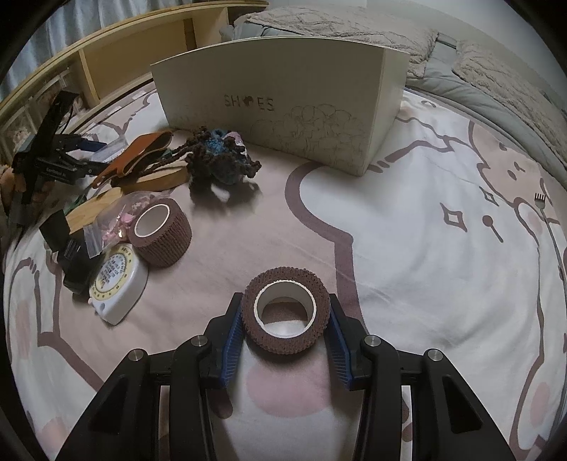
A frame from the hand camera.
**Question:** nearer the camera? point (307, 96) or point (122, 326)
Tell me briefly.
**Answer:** Going with point (122, 326).

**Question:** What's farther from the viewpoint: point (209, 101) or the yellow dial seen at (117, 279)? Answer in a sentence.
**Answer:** Point (209, 101) is farther.

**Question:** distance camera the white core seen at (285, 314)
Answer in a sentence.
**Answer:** The white core seen at (285, 314) sits about 4.5 in away.

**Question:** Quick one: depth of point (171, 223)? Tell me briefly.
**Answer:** About 4.7 in from the camera.

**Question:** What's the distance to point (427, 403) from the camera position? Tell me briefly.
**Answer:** Close to 1.8 in.

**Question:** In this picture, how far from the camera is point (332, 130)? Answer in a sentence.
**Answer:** It's roughly 6.4 in from the lens.

